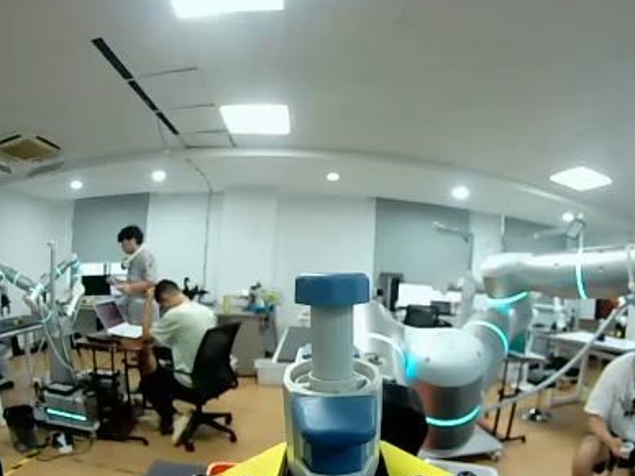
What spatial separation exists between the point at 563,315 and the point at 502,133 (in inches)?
114.85

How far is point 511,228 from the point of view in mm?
5755

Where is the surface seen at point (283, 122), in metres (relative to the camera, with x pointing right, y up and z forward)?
(-0.316, 1.084, 3.106)

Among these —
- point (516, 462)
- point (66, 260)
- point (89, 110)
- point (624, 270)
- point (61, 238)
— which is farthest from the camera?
point (61, 238)

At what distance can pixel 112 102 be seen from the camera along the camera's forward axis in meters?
2.460

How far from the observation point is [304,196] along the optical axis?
5.516 m

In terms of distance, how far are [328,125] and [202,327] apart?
2.186 metres

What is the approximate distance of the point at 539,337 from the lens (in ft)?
11.565

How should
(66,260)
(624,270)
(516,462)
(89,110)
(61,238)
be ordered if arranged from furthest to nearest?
(61,238) > (66,260) > (89,110) > (516,462) > (624,270)

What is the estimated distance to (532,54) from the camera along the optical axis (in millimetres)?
1641

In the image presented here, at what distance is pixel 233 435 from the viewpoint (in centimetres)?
213.3

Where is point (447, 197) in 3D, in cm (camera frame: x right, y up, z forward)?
(199.2, 68.9, 517.8)

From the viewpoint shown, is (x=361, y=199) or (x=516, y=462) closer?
(x=516, y=462)

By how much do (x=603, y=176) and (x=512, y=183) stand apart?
1273mm

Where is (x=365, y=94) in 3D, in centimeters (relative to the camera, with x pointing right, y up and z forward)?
(35.8, 116.0, 260.0)

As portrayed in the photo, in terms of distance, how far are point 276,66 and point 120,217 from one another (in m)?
4.341

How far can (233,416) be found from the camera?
2.579 m

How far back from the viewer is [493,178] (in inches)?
159.61

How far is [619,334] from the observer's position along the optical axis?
2.603 m

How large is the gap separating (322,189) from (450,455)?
13.736 feet

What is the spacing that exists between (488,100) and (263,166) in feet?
8.965

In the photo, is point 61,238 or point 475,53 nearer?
point 475,53
